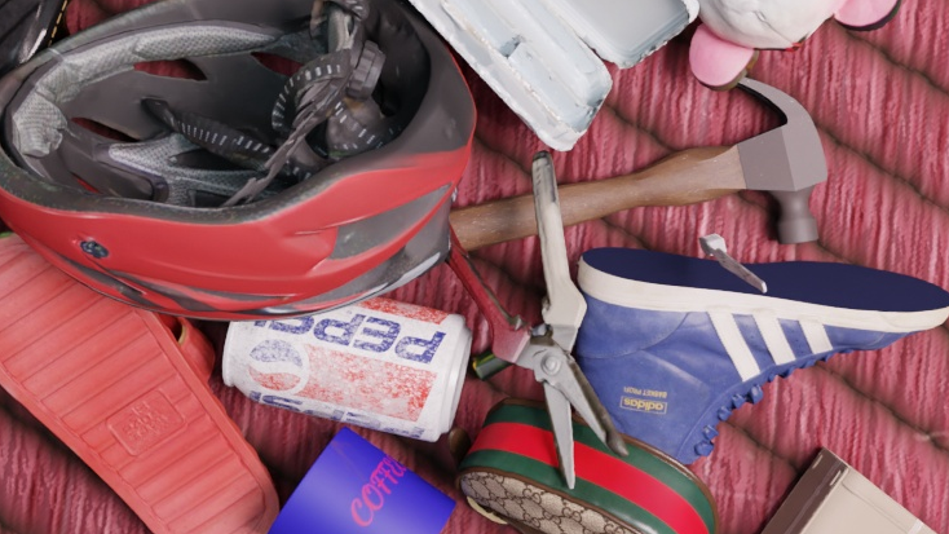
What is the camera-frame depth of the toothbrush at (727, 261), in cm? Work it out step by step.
Edges: (705, 234), (764, 293)
Actual size parallel to the image plane ≈ 4.5 cm
Size in pixels = √((764 − 705)² + (293 − 234)²) = 83 px
Focal length ≈ 1190 px
Distance = focal length × actual size ÷ size in pixels = 1190 × 4.5 ÷ 83 = 64.5 cm
